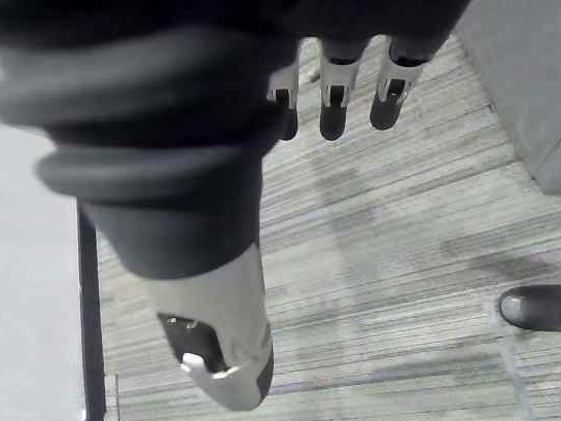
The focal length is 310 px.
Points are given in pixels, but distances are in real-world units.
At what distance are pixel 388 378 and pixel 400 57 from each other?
597mm

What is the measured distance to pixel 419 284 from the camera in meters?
0.570

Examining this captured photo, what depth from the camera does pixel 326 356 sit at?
0.622 meters

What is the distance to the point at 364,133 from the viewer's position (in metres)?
0.678

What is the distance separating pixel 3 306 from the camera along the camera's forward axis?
2.561ft

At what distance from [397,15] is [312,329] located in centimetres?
65.1

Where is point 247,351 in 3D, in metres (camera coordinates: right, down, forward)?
(-0.008, 0.033, 0.074)

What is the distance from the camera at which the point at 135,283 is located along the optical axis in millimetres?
918

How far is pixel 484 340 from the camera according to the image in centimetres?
51.0

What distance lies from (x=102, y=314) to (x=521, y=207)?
3.618 ft

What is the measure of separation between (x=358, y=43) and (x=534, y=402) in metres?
0.624

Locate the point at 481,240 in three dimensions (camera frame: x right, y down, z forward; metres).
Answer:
(0.359, 0.053, 0.541)

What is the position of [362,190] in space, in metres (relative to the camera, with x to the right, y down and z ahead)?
(0.175, -0.042, 0.652)

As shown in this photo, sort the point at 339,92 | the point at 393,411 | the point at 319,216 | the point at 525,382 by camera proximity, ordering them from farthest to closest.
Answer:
the point at 319,216
the point at 393,411
the point at 525,382
the point at 339,92

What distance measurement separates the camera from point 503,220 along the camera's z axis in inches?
20.95

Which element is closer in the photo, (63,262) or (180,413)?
(180,413)

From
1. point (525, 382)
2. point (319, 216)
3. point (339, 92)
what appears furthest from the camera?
point (319, 216)

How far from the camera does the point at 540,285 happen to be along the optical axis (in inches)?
19.29

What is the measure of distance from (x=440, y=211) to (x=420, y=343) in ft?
0.801

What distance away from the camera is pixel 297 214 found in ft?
2.341

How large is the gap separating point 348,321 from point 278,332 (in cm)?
16.1

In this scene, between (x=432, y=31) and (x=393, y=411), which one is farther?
(x=393, y=411)

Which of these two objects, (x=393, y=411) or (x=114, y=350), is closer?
(x=393, y=411)
